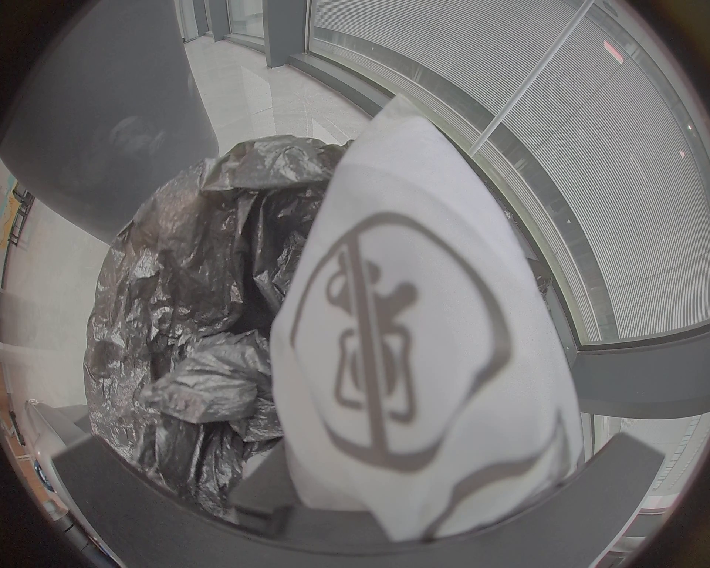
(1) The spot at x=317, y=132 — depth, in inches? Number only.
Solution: 14
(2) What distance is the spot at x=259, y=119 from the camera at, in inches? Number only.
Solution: 14
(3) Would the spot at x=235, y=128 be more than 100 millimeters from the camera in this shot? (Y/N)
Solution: Y
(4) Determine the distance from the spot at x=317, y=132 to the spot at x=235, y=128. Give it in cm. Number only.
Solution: 21
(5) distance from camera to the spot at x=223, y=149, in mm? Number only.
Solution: 315
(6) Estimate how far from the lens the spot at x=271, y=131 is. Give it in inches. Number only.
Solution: 14
